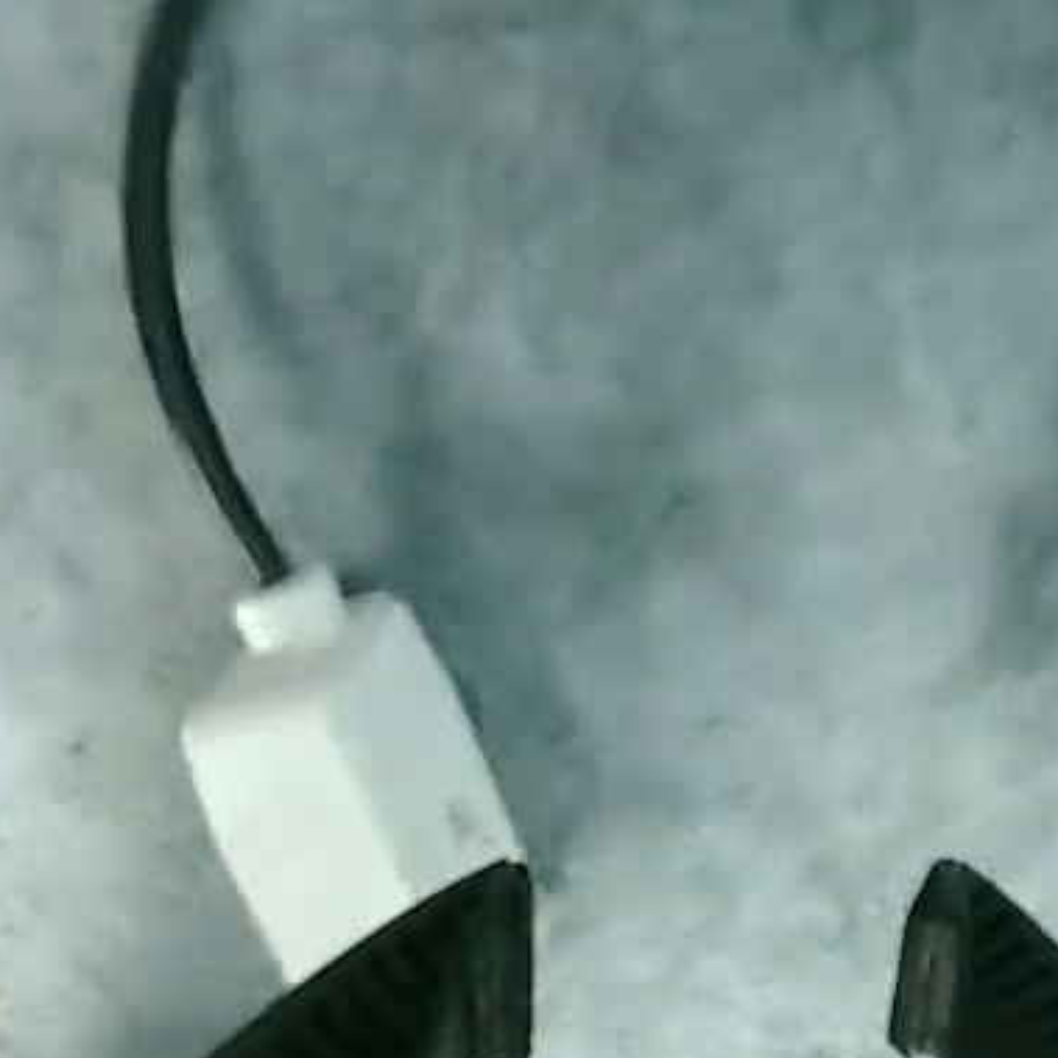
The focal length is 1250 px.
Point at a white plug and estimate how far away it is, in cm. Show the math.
Position in the image: (344, 780)
Edge pixels: (207, 821), (457, 696)
Size in the image = sqrt((457 - 207)^2 + (821 - 696)^2) = 280 px
Real size ≈ 3.0 cm
Distance = focal length * real size / size in the image = 1250 * 3.0 / 280 = 13.4 cm
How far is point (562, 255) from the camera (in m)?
0.121
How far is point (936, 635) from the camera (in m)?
0.138
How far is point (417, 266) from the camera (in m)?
0.123
